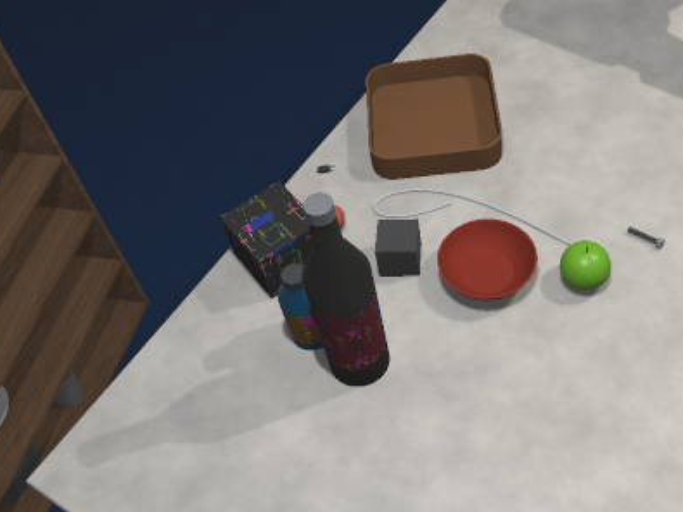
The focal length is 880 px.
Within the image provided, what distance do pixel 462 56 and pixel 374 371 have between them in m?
0.551

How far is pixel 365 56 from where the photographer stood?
2.881 metres

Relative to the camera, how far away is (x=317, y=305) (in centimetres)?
95.6

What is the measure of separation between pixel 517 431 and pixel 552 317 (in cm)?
16.3

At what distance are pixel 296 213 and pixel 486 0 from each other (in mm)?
590

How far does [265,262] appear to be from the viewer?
3.693 feet

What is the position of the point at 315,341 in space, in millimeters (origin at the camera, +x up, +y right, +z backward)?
(-107, -32, -1109)

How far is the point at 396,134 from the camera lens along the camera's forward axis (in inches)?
52.33

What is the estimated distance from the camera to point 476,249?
1.172 metres

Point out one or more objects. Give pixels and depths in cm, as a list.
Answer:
- block (398, 248): 113.4 cm
- bottle (343, 298): 93.4 cm
- bowl (486, 258): 116.4 cm
- box (268, 234): 114.2 cm

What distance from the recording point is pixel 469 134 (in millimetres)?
1307

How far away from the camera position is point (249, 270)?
1.203 m

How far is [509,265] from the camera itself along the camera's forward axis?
1.152 meters

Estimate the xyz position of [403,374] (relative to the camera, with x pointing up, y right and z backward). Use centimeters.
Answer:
(-14.5, 7.6, -108.3)
